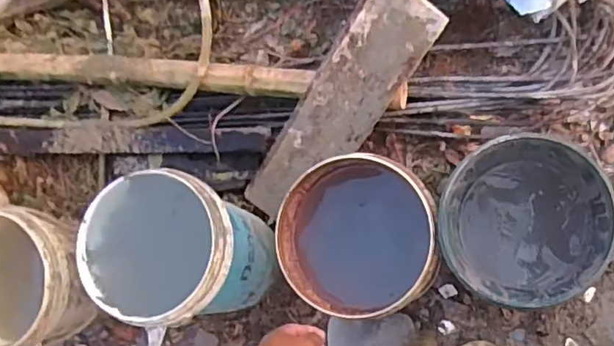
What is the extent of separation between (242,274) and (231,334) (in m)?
0.265

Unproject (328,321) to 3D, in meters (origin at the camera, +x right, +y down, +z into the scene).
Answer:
(0.056, 0.364, 1.331)

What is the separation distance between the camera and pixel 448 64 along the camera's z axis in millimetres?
1333

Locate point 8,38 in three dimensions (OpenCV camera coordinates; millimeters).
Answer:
(-781, -348, 1751)

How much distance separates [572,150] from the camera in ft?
2.921

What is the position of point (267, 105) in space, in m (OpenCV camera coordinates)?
(-0.086, -0.163, 1.470)

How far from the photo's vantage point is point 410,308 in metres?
1.280

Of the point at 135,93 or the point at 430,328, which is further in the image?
the point at 135,93

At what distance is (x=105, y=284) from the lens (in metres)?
1.243

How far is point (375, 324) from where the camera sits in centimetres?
130.3

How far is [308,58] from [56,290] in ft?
2.555

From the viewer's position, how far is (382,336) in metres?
1.296

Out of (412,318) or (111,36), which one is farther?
(111,36)

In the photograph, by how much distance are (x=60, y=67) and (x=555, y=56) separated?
122.6 centimetres

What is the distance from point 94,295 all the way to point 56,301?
138 millimetres

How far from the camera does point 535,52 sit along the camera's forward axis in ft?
4.134

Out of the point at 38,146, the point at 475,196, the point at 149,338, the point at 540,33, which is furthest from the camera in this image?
the point at 38,146

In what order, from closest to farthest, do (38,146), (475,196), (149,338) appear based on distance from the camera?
(475,196)
(149,338)
(38,146)

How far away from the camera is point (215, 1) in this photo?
156.9 centimetres

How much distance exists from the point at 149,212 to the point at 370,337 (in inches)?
22.57

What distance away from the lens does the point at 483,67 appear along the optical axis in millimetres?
1315

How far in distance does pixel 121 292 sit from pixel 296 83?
59.3 centimetres

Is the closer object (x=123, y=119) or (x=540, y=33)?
(x=540, y=33)
